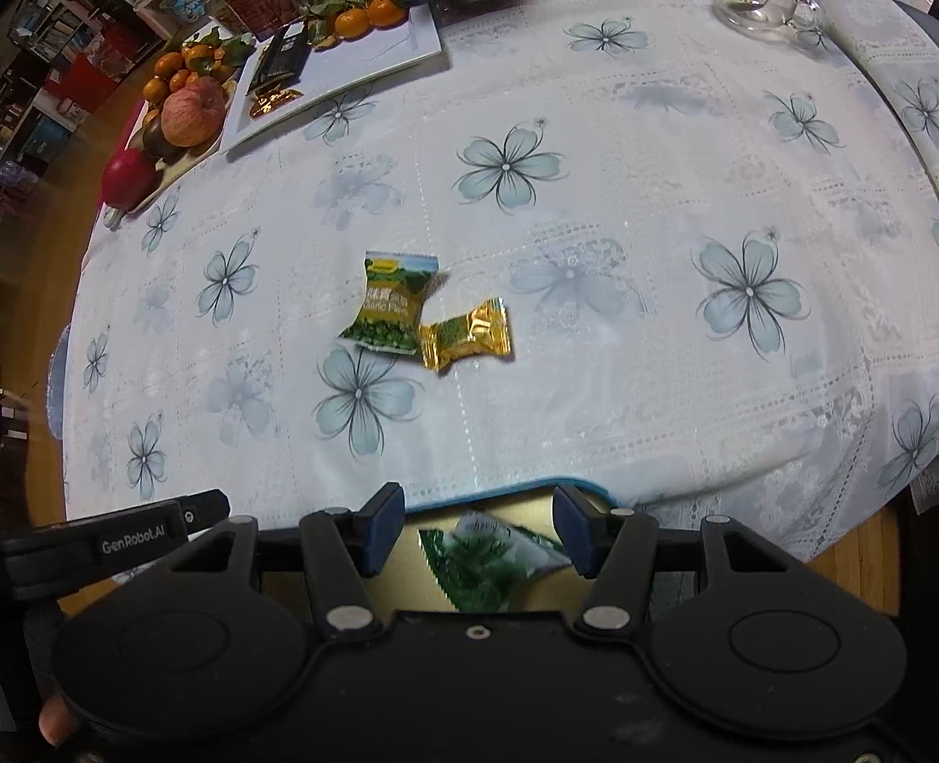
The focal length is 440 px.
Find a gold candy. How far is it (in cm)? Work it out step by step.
Position in the image: (480, 332)
Edges: (421, 344), (507, 324)
Size in the image = √((507 − 421)² + (344 − 324)²) = 88 px
Real size ≈ 5.2 cm
Depth = focal length × real size ÷ size in the image = 440 × 5.2 ÷ 88 = 26.0 cm
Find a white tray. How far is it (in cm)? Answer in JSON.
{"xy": [357, 62], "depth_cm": 34.5}
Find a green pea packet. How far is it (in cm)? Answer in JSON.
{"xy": [396, 279], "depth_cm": 25.3}
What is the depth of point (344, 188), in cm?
31.1
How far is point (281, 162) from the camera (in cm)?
33.8
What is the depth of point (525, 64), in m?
0.299
